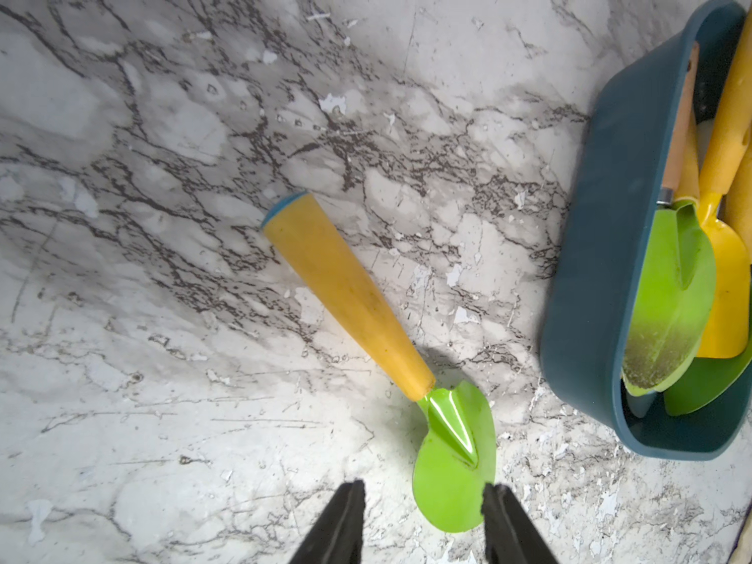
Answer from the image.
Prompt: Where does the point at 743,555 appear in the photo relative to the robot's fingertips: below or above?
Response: below

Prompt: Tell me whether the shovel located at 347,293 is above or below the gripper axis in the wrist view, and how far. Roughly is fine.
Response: 1 in up

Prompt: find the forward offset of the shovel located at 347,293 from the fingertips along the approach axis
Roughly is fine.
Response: ~3 in

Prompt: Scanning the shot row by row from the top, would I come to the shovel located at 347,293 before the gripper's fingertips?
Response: yes

